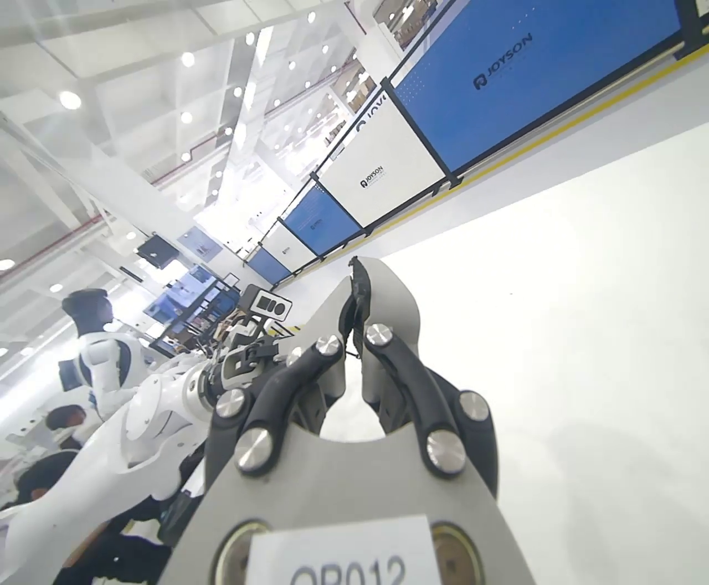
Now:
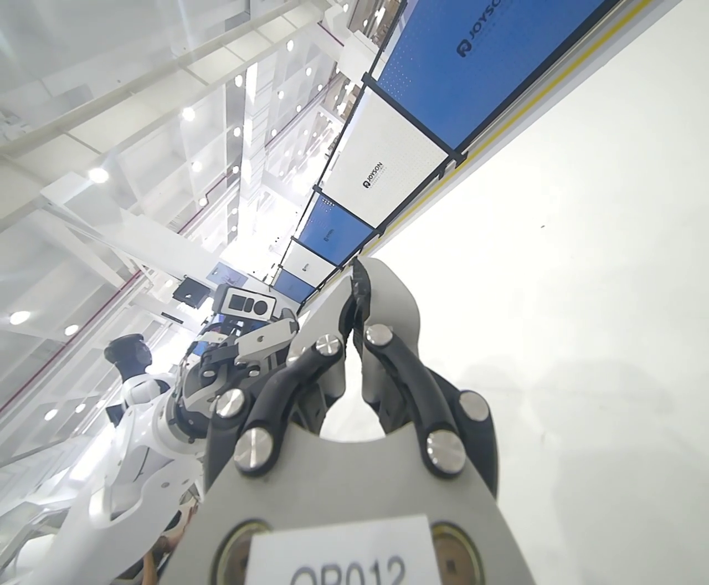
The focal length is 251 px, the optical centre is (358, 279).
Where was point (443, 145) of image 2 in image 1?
[443, 166]
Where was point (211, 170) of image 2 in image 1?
[202, 125]
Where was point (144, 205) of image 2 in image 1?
[118, 145]
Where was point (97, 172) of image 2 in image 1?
[69, 96]
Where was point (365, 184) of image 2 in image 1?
[363, 183]
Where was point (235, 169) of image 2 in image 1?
[227, 131]
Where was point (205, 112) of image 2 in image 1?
[206, 62]
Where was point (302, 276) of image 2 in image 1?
[281, 258]
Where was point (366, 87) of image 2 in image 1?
[383, 91]
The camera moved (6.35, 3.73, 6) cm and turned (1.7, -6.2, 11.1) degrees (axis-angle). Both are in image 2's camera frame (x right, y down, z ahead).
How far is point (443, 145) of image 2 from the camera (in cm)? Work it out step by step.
In image 1: (443, 166)
Lens distortion: small
Corrected for the turn = (443, 166) rotated by (-1.7, 6.2, -11.1) degrees = (449, 153)
Disparity in y = 153 − 145 = 8 px, too small to triangulate
Estimated depth ≈ 225.8 cm
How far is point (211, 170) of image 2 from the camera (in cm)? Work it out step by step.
In image 1: (202, 125)
Lens distortion: small
Corrected for the turn = (202, 125) rotated by (-1.7, 6.2, -11.1) degrees = (216, 172)
Disparity in x = 216 − 211 = 5 px, too small to triangulate
Estimated depth ≈ 608.3 cm
